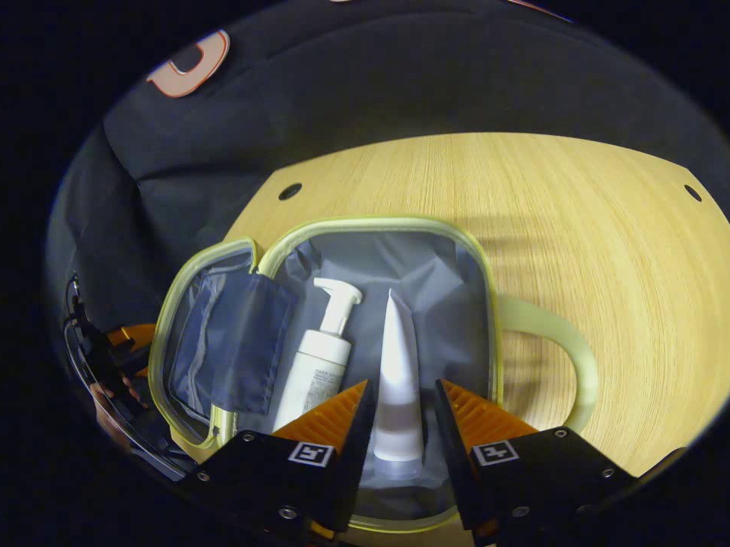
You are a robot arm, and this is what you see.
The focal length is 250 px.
The open suitcase near (375, 225) sits 20 centimeters from the camera.
Straight-line distance, point (489, 422) to point (357, 161): 45 centimeters.
The white tube near (398, 380) has a depth from the camera of 15 centimeters.
Measured from the camera, the closer of point (493, 288) and the white pump bottle near (318, 361) is point (493, 288).
Between point (351, 374) and point (217, 203), the greater distance from the camera belongs to point (217, 203).
In this image, the depth of point (449, 160) is roughly 32 centimeters.
The camera is separated from point (489, 422) by 8 centimeters.
